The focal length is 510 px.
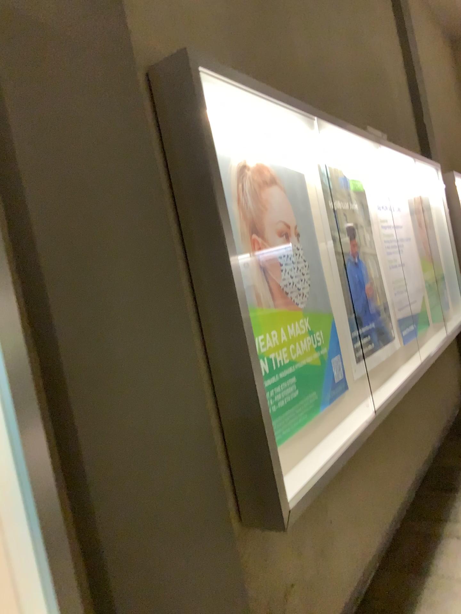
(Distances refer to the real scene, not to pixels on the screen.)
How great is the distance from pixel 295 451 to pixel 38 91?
1487 millimetres

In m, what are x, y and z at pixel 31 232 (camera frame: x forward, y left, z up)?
(1.09, 0.42, 0.14)

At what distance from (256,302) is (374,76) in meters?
3.03

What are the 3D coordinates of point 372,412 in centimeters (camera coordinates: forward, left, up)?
(251, -70, -55)

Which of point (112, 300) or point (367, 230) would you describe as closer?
point (112, 300)

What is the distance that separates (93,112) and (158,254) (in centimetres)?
39

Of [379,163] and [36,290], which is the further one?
[379,163]

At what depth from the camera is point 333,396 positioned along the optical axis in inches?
93.5

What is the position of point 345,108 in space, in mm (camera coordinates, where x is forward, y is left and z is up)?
(3350, -765, 1265)

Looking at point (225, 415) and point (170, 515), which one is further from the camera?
point (225, 415)

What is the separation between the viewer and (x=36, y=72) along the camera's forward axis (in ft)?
3.73

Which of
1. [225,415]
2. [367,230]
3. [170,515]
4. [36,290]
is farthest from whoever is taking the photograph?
[367,230]

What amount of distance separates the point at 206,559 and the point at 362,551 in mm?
1319

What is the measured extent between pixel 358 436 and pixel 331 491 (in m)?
0.26

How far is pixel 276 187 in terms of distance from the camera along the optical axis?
215cm

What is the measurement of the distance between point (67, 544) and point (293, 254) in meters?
1.48

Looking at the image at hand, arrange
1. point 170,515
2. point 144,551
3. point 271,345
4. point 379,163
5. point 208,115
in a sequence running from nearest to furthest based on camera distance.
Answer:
point 144,551, point 170,515, point 208,115, point 271,345, point 379,163

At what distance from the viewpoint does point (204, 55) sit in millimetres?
1866

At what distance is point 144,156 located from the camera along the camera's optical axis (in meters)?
1.40

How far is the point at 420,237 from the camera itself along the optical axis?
417cm

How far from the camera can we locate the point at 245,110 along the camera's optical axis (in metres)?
1.90

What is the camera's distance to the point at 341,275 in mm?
2598

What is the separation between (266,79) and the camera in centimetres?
233
